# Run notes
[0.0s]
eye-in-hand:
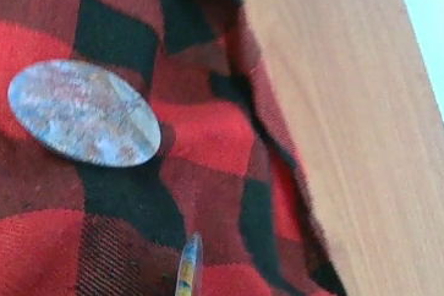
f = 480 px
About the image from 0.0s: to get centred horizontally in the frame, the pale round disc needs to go right.
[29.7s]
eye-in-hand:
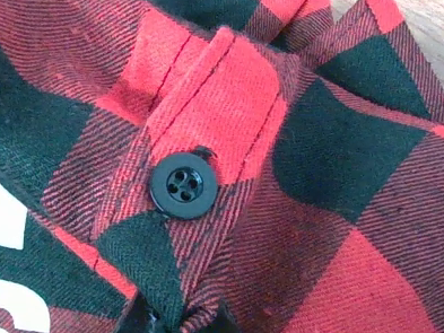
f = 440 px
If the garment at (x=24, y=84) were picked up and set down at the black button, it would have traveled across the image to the right.
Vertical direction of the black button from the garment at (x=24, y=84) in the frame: down
